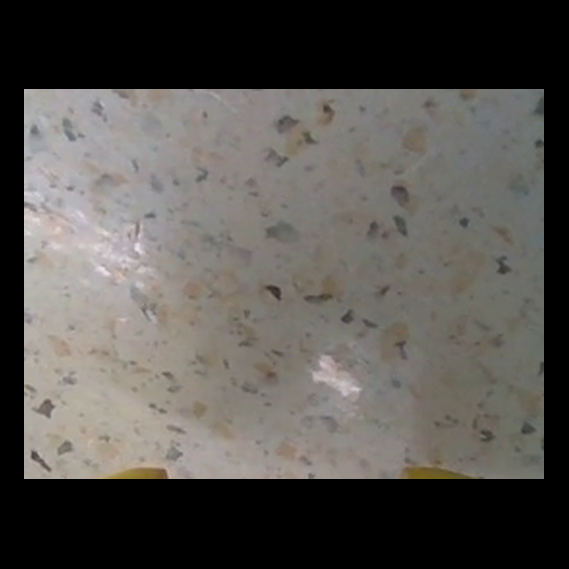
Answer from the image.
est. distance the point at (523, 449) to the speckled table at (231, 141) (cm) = 5
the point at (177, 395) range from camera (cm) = 11
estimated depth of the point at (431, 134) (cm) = 8
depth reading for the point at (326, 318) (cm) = 10
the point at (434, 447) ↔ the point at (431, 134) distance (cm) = 4
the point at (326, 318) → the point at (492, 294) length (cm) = 2
